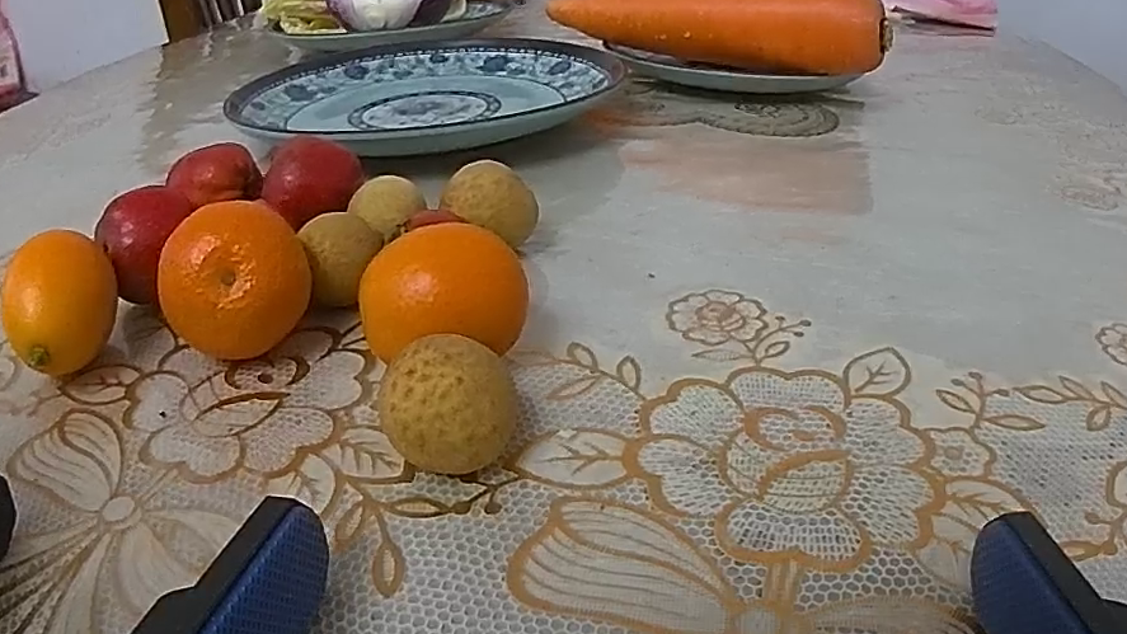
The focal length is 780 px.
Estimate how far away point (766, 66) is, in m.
0.362
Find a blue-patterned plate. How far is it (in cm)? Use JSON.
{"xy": [409, 102], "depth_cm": 33.8}
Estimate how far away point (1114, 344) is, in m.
0.182
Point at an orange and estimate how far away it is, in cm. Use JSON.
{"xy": [233, 262], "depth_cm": 14.6}
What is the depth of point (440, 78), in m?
0.376
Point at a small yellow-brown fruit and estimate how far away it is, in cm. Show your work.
Pixel: (445, 400)
Opposite edges: (447, 336), (447, 474)
Size in pixels = 474 - 336 = 138 px
True size ≈ 2.4 cm
Depth = focal length * true size / size in pixels = 780 * 2.4 / 138 = 13.6 cm
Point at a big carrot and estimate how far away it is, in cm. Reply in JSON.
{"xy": [804, 27], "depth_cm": 33.7}
